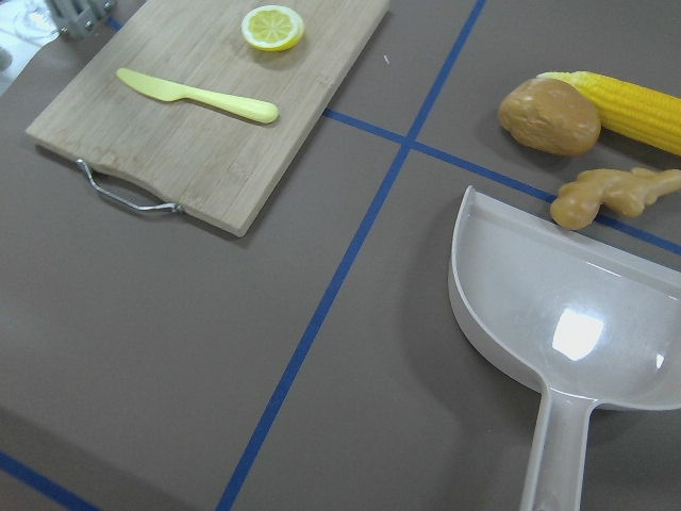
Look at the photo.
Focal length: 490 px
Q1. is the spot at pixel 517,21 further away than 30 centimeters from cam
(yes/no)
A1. Yes.

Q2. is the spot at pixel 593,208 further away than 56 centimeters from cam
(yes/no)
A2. No.

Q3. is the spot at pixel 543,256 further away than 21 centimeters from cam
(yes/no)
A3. Yes.

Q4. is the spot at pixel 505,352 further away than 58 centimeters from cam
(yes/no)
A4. No.

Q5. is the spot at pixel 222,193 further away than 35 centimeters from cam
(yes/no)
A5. Yes.

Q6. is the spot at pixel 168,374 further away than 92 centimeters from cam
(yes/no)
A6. No.

